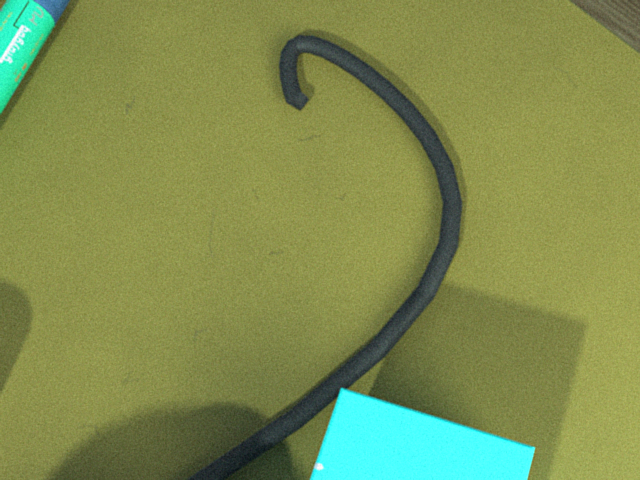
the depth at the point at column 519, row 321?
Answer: 28.6 cm
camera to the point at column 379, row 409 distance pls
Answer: 23.4 cm
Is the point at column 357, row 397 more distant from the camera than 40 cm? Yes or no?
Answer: no
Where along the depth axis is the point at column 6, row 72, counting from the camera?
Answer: 32.5 cm
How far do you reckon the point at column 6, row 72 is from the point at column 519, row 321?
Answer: 18.8 cm
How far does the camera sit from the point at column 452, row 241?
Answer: 29.2 cm
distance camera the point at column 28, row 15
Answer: 33.1 cm
